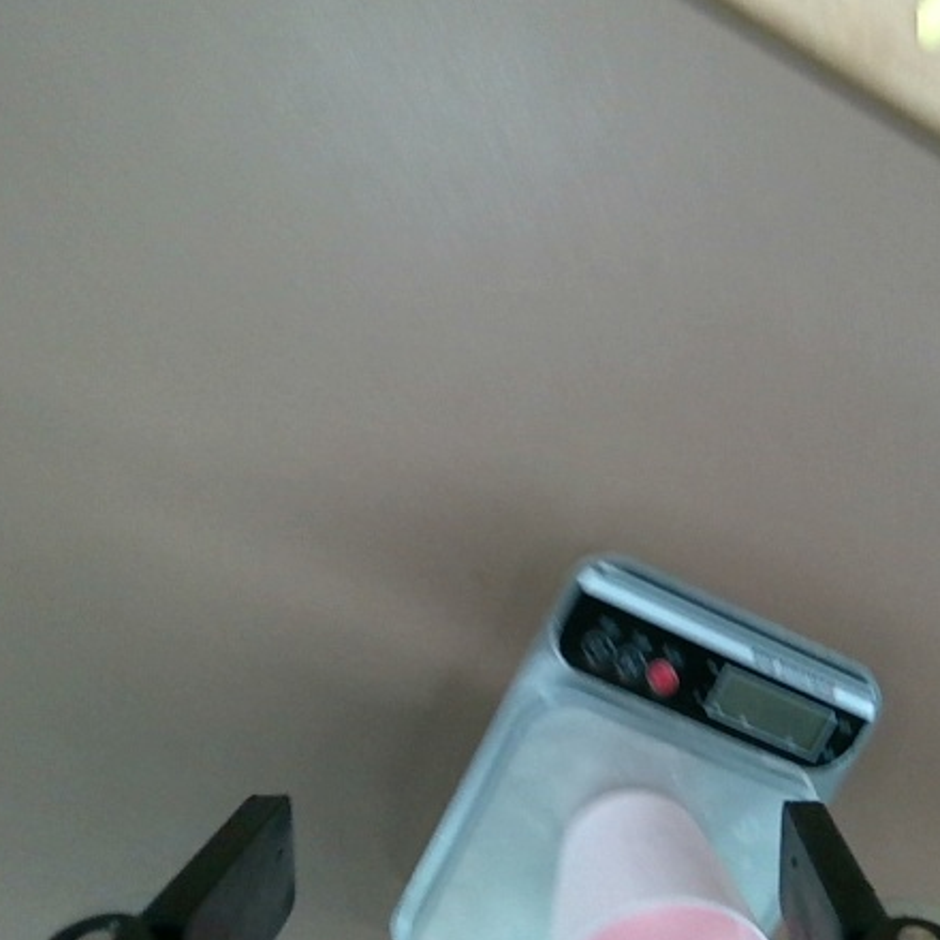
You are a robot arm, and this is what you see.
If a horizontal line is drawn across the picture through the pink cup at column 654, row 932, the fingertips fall above it.
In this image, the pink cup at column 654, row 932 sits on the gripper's right.
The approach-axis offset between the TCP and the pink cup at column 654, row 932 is 7 centimeters.
